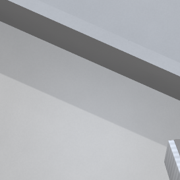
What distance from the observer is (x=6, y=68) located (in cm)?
13.8

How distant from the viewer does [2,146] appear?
0.132 metres

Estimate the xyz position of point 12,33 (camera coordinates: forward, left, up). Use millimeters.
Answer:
(140, 40, 29)

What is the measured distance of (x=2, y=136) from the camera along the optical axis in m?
0.133

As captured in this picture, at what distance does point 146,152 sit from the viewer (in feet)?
0.436

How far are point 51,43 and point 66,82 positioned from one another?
22 mm

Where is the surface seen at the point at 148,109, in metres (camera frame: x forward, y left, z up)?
(0.136, -0.030, -0.010)

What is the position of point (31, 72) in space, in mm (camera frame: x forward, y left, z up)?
(138, 30, 9)

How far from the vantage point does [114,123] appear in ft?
0.442

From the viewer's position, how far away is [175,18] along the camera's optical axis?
0.140 metres

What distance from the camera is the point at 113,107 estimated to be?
0.446 feet

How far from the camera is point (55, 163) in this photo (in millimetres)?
131

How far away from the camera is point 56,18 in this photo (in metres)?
0.105
